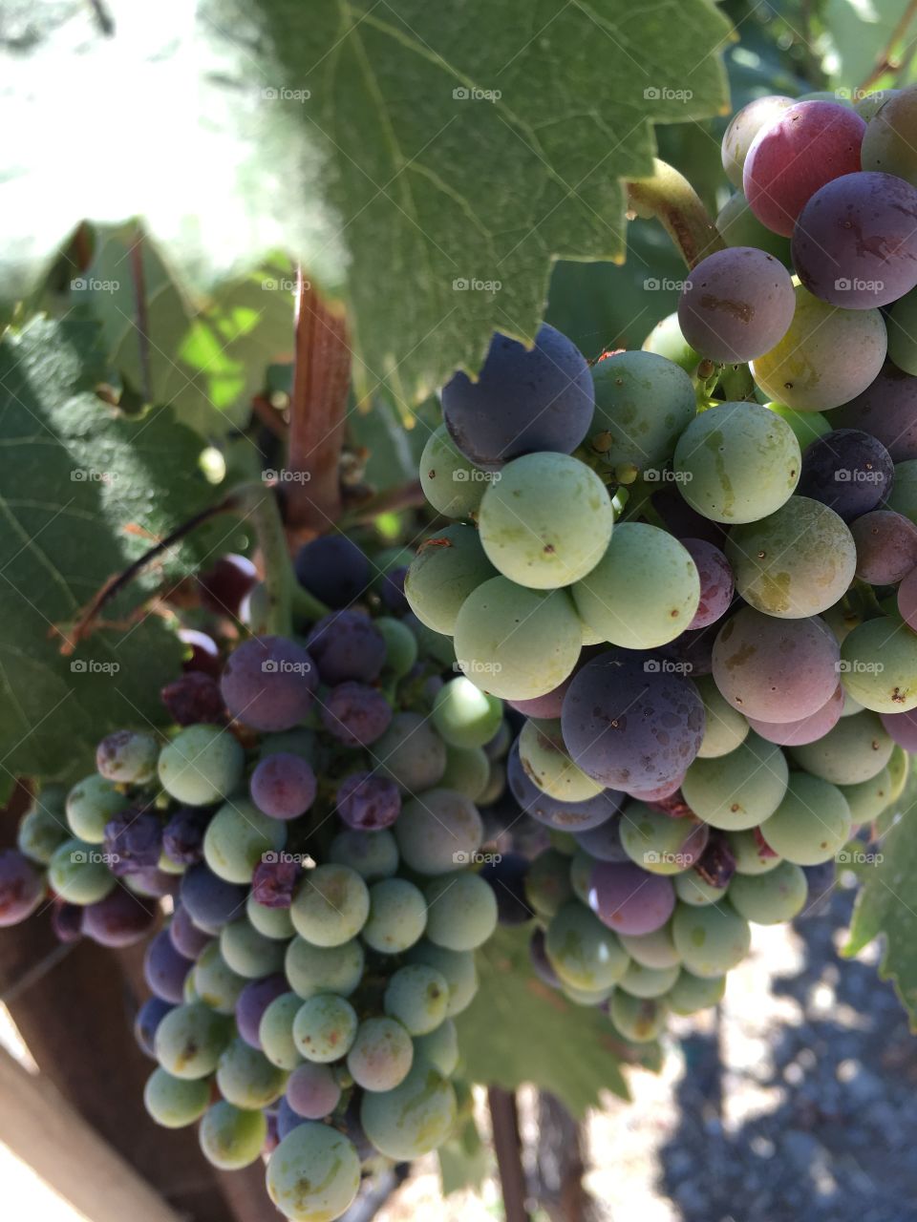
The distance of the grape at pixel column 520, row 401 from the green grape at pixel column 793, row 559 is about 3.2cm.
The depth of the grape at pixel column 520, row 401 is 12.1cm.
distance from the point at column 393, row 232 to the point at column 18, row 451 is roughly 9.0cm
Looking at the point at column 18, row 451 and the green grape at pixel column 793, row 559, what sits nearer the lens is the green grape at pixel column 793, row 559.
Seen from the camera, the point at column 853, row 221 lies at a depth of 13.2cm.
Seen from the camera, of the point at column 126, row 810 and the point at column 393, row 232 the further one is the point at column 126, row 810.
